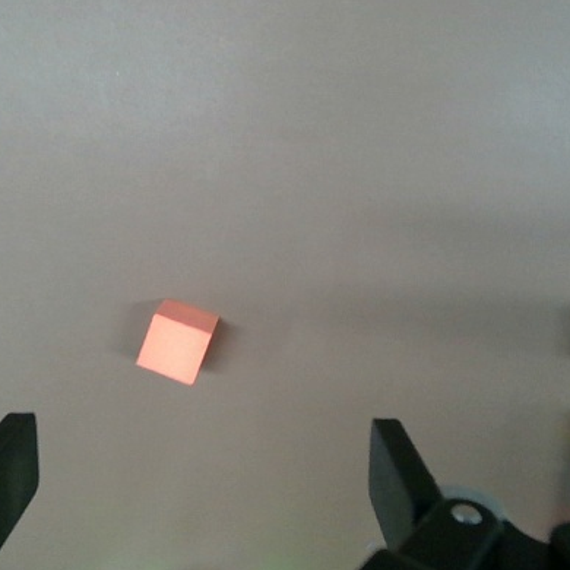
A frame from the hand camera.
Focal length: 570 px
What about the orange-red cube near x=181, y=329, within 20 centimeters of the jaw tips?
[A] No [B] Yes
A

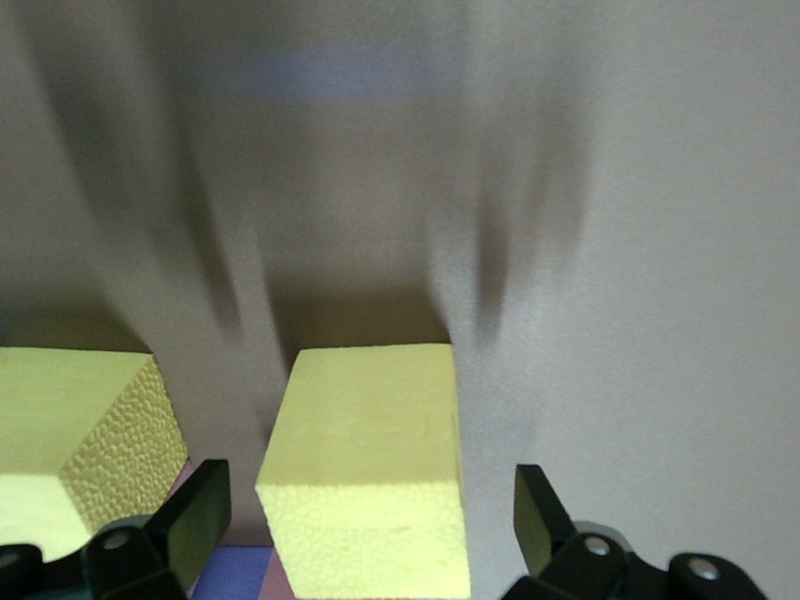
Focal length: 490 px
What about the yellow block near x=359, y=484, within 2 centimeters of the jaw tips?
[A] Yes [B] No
B

